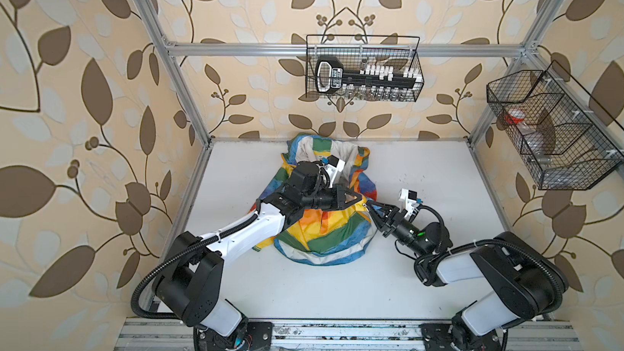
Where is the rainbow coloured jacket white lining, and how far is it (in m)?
(344, 236), 0.918 m
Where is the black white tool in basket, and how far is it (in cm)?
(330, 75), 84.4 cm
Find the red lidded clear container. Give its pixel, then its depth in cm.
(516, 116), 81.7 cm
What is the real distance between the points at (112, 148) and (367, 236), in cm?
75.8
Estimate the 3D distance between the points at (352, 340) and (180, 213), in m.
0.741
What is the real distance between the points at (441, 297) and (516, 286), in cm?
41.3
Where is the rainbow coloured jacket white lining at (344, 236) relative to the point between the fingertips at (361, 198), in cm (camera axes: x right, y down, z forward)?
-3.9, 13.8, 13.6
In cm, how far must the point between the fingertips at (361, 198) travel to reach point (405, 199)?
12.5
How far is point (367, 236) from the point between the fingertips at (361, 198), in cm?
17.8
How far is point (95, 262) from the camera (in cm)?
67.5
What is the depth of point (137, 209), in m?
0.830
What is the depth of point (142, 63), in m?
0.855
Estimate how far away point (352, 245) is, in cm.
89.1
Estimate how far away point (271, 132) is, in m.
1.238
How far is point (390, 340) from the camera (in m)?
0.761
